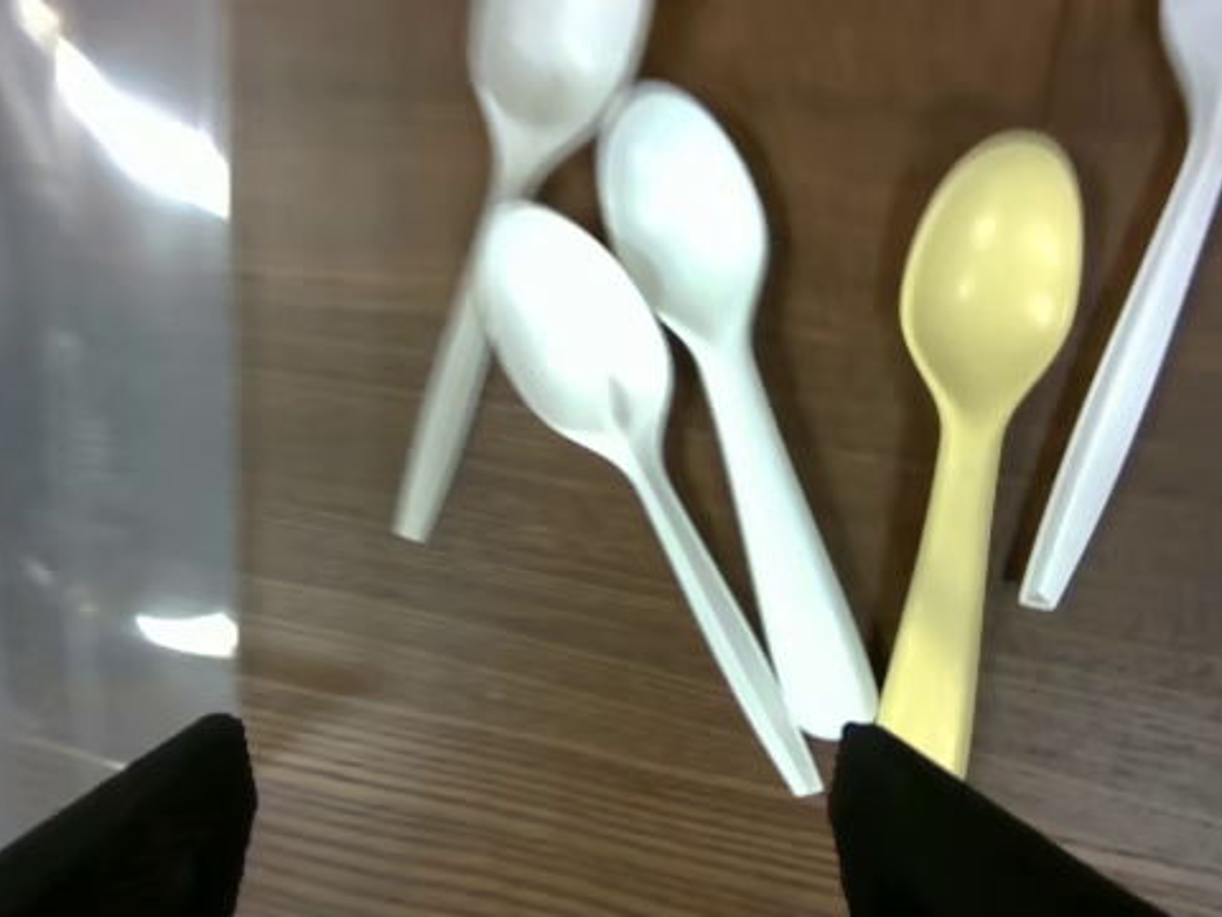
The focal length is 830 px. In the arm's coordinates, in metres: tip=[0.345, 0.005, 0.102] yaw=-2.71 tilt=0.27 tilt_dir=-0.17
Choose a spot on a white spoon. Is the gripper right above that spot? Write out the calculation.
White spoon: pixel (681, 202)
Where the gripper would land: (647, 476)
Gap right in the picture ~ 0.006 m
Gap up in the picture ~ 0.065 m
Picture right, in the arm's axes = (cos(yaw), sin(yaw)) = (cos(-2.71), sin(-2.71)) = (-0.908, -0.418)
Picture up, in the arm's axes = (-sin(yaw), cos(yaw)) = (0.418, -0.908)
Move = gap right * picture right + gap up * picture up = 0.006 * (-0.908, -0.418) + 0.065 * (0.418, -0.908) = (0.022, -0.062) m
New position = tip + move = (0.345, 0.005) + (0.022, -0.062) = (0.367, -0.057) m
Length of the move = sqrt(0.022**2 + (-0.062)**2) = 0.066 m
Lined up (within 0.02 m)? 0.066 >= 0.02, so no
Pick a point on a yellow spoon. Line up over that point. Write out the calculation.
Yellow spoon: pixel (991, 276)
Where the gripper would land: (647, 476)
Gap right in the picture ~ 0.069 m
Gap up in the picture ~ 0.050 m
Picture right, in the arm's axes = (cos(yaw), sin(yaw)) = (cos(-2.71), sin(-2.71)) = (-0.908, -0.418)
Picture up, in the arm's axes = (-sin(yaw), cos(yaw)) = (0.418, -0.908)
Move = gap right * picture right + gap up * picture up = 0.069 * (-0.908, -0.418) + 0.050 * (0.418, -0.908) = (-0.042, -0.074) m
New position = tip + move = (0.345, 0.005) + (-0.042, -0.074) = (0.303, -0.069) m
Length of the move = sqrt((-0.042)**2 + (-0.074)**2) = 0.085 m
Lined up before the move (within 0.02 m)? 0.085 >= 0.02, so no
